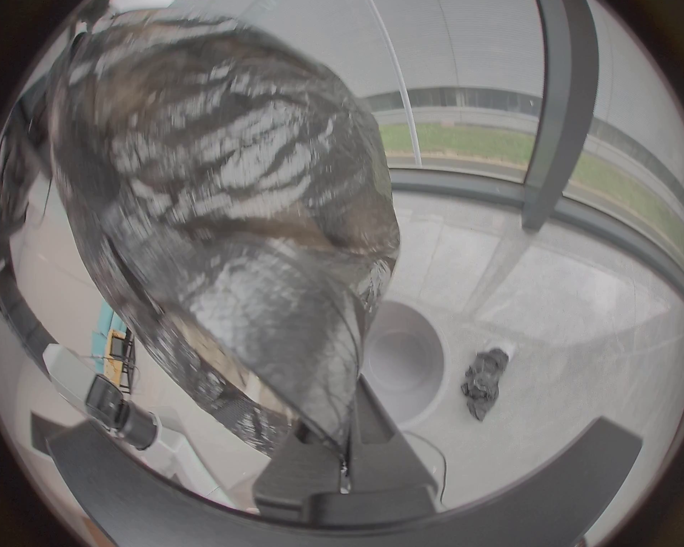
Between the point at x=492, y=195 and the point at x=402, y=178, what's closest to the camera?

the point at x=492, y=195

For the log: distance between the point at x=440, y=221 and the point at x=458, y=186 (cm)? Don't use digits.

fifteen centimetres

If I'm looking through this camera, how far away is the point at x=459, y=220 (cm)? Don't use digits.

fifty-six centimetres

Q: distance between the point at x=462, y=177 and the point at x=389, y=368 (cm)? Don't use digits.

seventy centimetres

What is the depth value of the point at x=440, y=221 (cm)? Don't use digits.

fifty-nine centimetres

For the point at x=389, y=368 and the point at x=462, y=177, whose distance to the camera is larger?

the point at x=462, y=177

